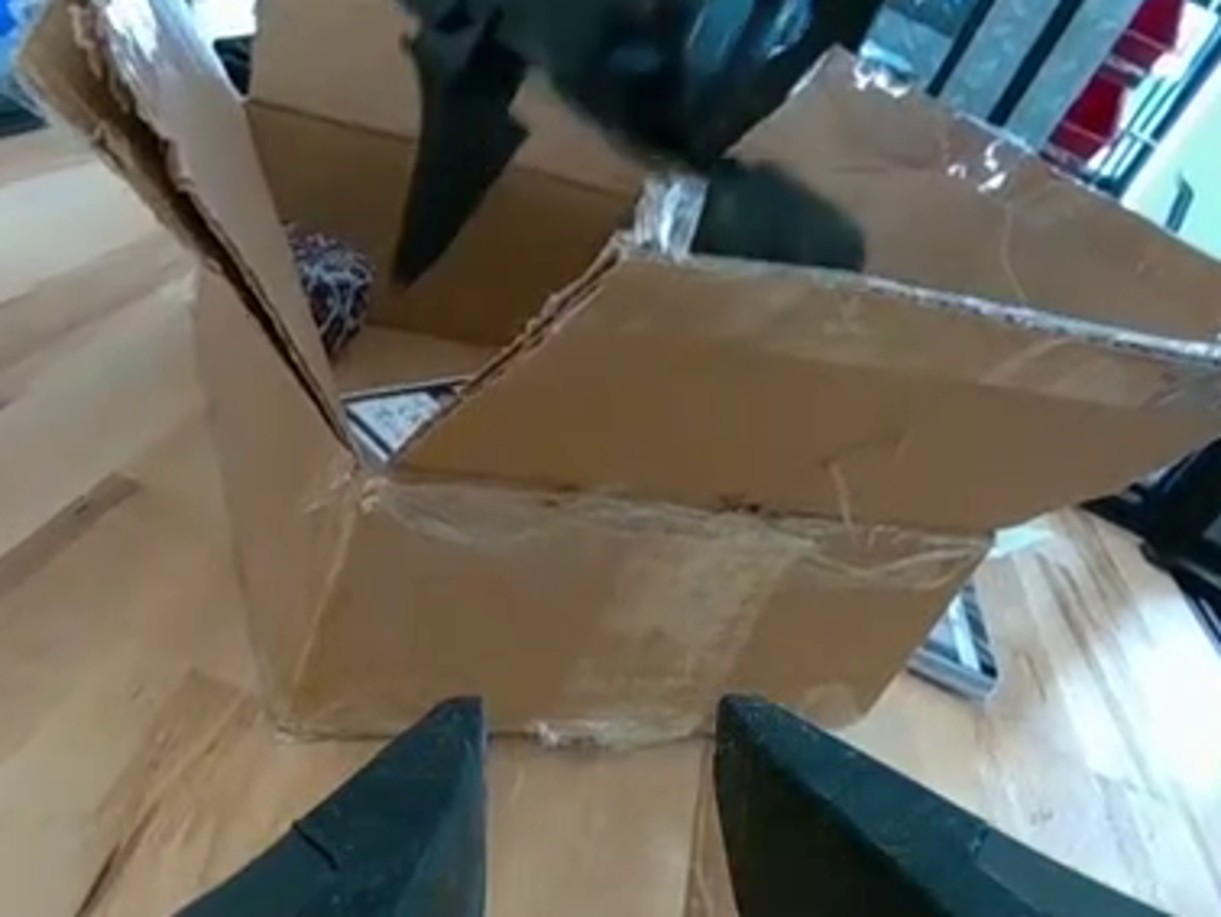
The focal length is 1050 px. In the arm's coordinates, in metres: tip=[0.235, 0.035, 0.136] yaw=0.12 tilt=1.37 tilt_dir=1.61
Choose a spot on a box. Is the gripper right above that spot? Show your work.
Box: pixel (607, 562)
Going straight down, the gripper lands: below the picture
Offset right in the picture ≈ 0.034 m
Offset up in the picture ≈ 0.144 m
Picture right, in the arm's axes = (cos(yaw), sin(yaw)) = (cos(0.12), sin(0.12)) = (0.993, 0.120)
Picture up, in the arm's axes = (-sin(yaw), cos(yaw)) = (-0.120, 0.993)
Move = offset right * picture right + offset up * picture up = 0.034 * (0.993, 0.120) + 0.144 * (-0.120, 0.993) = (0.016, 0.147) m
Target = tip + move = (0.235, 0.035) + (0.016, 0.147) = (0.251, 0.182) m
Length of the move = sqrt(0.016^2 + 0.147^2) = 0.148 m
Lined up (within 0.02 m)? 0.148 >= 0.02, so no
